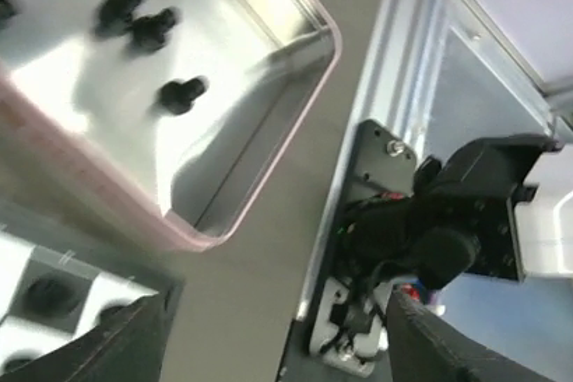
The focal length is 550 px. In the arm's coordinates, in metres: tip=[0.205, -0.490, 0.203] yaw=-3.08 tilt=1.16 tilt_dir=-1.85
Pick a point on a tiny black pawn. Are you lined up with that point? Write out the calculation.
Tiny black pawn: pixel (49, 297)
Spot straight below the gripper: (70, 320)
Offset right in the picture ~ -0.017 m
Offset up in the picture ~ 0.010 m
Picture right, in the arm's axes = (cos(yaw), sin(yaw)) = (cos(-3.08), sin(-3.08)) = (-0.998, -0.062)
Picture up, in the arm's axes = (-sin(yaw), cos(yaw)) = (0.062, -0.998)
Move = offset right * picture right + offset up * picture up = -0.017 * (-0.998, -0.062) + 0.010 * (0.062, -0.998) = (0.018, -0.009) m
New position = tip + move = (0.205, -0.490) + (0.018, -0.009) = (0.223, -0.499) m
Distance to move = sqrt(0.018**2 + (-0.009)**2) = 0.02012 m
Lined up (within 0.02 m)? 0.02012 >= 0.02, so no
